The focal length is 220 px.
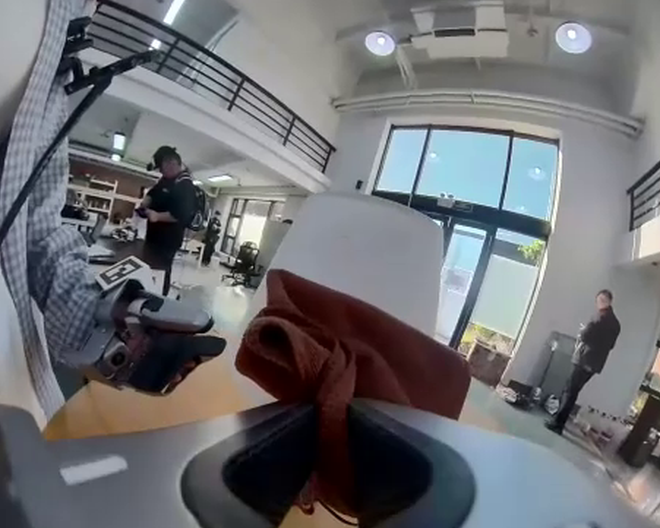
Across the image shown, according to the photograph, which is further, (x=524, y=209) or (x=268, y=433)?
(x=524, y=209)

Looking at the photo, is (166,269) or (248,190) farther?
(248,190)

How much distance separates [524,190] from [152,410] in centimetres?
458.0

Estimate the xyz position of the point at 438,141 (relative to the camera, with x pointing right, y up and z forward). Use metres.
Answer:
(2.076, 2.452, 3.843)

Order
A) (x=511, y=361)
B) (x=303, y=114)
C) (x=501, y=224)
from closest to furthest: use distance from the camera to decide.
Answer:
(x=511, y=361), (x=501, y=224), (x=303, y=114)

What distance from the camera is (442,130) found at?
12.510 feet

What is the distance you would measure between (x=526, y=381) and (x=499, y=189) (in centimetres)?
304.0

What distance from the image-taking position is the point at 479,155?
11.050 ft

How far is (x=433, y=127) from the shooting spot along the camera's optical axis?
3.899 m

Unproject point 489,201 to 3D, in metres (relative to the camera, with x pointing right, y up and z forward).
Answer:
(2.651, 1.124, 3.203)

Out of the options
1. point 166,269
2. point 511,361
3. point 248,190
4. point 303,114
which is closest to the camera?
point 166,269

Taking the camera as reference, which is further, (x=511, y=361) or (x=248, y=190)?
(x=248, y=190)

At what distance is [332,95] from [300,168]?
2023 millimetres

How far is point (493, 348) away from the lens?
2.584m

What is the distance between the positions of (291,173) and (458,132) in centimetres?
332.3

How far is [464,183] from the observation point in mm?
3484

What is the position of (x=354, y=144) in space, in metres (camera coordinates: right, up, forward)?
(0.525, 2.628, 4.578)

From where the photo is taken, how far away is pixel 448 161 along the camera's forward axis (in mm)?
3690

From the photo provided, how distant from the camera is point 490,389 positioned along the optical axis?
7.341 feet

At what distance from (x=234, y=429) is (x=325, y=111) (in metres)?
5.589

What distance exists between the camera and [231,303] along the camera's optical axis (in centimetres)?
317.4

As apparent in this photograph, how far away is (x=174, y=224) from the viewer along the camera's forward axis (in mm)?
1802

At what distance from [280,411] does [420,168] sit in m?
4.676
